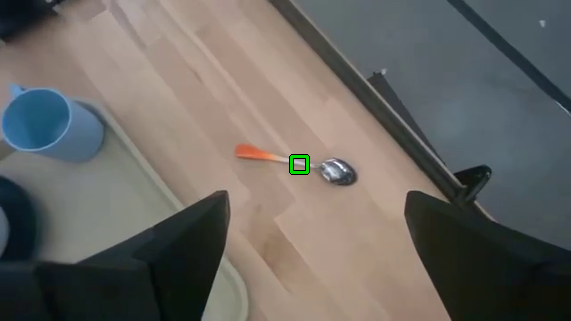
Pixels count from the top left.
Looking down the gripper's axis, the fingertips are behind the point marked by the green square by 337mm.
